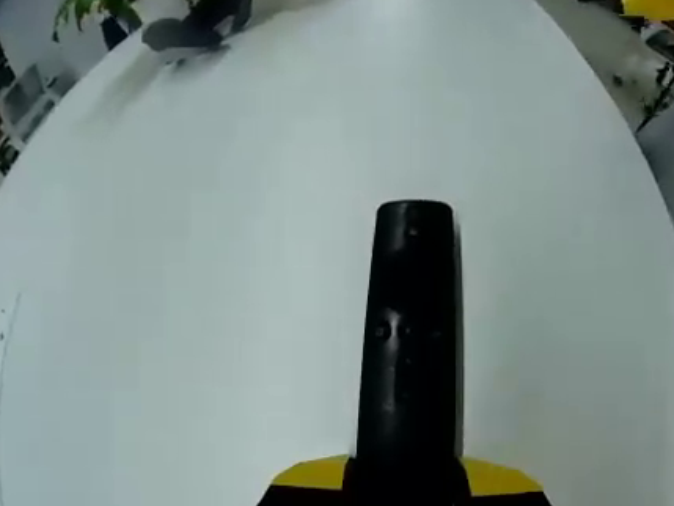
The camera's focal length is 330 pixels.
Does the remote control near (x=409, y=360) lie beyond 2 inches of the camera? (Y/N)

Y.

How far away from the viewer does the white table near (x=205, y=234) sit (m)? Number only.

0.200

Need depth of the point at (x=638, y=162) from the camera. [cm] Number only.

17.2

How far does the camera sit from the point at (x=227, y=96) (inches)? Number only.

11.3

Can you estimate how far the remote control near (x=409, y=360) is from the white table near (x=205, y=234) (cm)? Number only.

14.9

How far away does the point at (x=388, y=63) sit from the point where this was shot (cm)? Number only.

26.9

